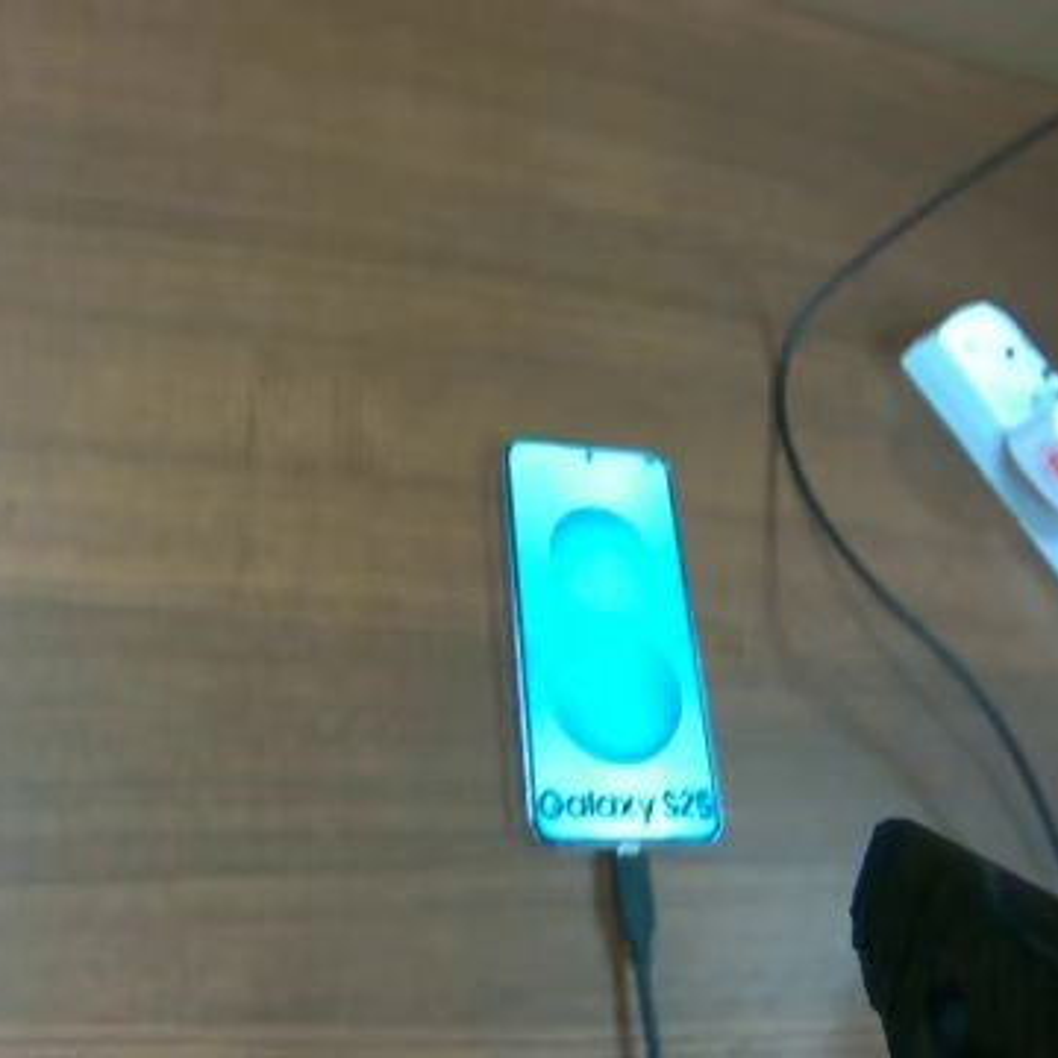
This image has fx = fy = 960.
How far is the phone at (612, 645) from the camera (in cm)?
35.4
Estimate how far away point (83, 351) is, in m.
0.33
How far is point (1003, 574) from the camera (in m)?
0.42
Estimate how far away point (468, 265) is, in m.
0.40
